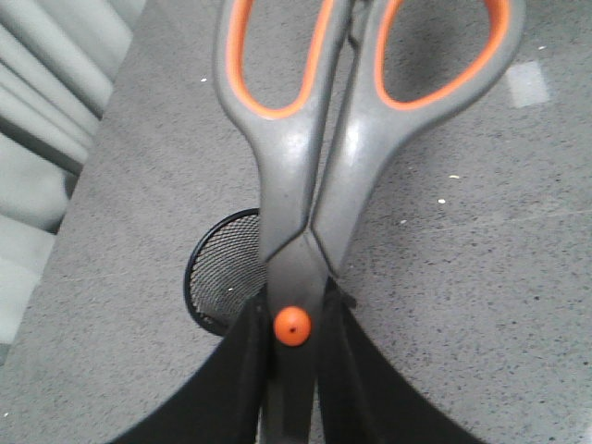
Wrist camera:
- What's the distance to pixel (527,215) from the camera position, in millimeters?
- Maybe 346 mm.
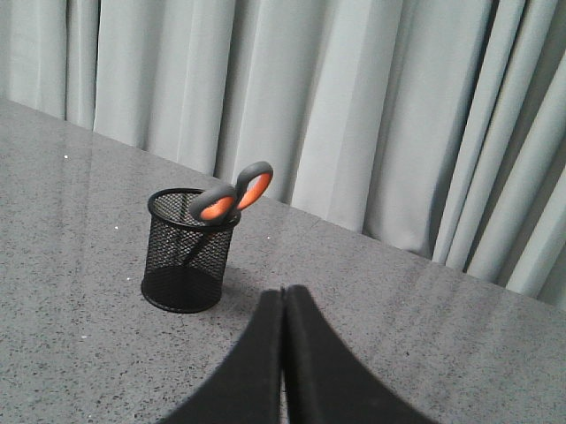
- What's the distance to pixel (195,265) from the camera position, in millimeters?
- Maybe 404 mm.
